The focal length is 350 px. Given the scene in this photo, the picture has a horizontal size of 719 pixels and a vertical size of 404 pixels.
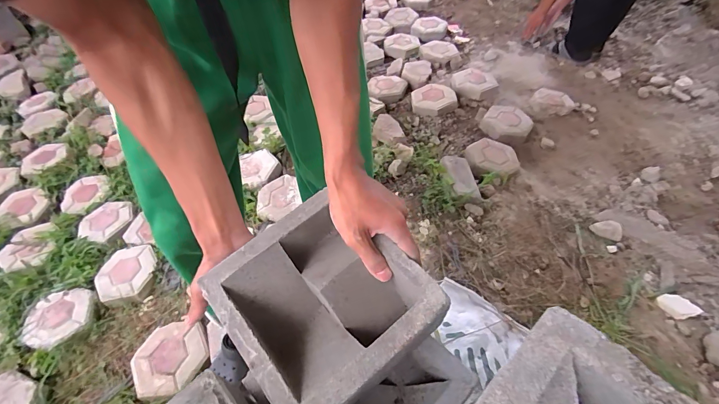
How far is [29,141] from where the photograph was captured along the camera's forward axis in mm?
1626

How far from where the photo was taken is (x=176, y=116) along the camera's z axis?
1.230ft

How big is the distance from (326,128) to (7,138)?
2083mm

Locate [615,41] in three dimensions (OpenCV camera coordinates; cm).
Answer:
(135.5, -84.9, 196.2)

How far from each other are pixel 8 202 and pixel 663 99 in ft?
9.152

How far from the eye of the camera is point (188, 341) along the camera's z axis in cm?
96.6

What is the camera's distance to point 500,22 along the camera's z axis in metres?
2.115

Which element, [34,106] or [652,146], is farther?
[34,106]

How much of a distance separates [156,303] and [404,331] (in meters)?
1.044

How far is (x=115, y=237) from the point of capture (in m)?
1.250

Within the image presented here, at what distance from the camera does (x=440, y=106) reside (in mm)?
1622

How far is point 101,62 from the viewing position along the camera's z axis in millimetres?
330

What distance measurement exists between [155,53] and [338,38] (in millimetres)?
186

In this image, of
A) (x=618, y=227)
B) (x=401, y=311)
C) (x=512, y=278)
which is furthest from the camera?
(x=618, y=227)

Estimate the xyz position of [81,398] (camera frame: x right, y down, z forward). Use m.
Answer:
(-0.751, 0.530, 0.914)

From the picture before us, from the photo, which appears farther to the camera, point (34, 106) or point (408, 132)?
point (34, 106)

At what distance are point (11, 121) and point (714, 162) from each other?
10.552 ft

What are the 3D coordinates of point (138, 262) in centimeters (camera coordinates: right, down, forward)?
(-75.7, 20.6, 117.5)

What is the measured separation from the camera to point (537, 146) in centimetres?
158.8

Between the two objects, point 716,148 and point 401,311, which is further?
point 716,148

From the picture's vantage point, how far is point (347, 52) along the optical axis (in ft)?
1.241

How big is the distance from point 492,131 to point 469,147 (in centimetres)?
15.7

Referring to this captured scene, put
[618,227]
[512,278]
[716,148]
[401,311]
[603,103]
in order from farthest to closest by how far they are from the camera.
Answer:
[603,103], [716,148], [618,227], [512,278], [401,311]
